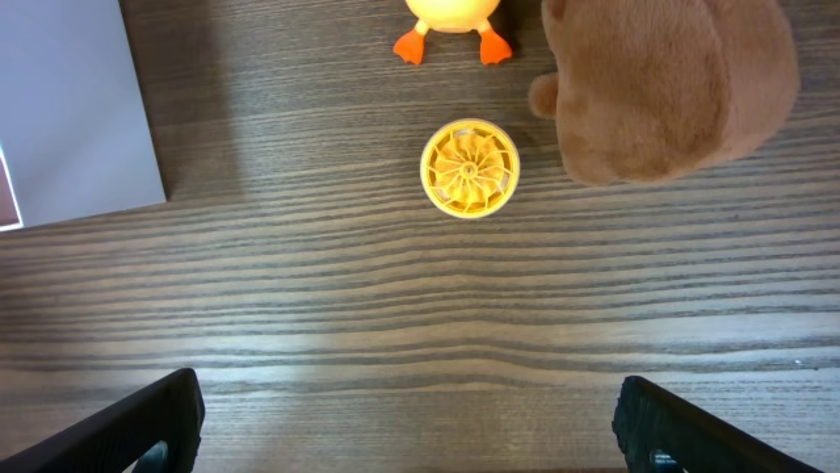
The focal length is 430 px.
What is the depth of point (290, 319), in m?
0.28
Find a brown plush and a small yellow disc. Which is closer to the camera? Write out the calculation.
Brown plush: pixel (670, 93), depth ≈ 15.5 cm
Small yellow disc: pixel (470, 155), depth ≈ 21.9 cm
Compare the depths: 15.5 < 21.9
Closer to the camera: brown plush
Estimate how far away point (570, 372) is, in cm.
26.0
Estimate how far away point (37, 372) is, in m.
0.31
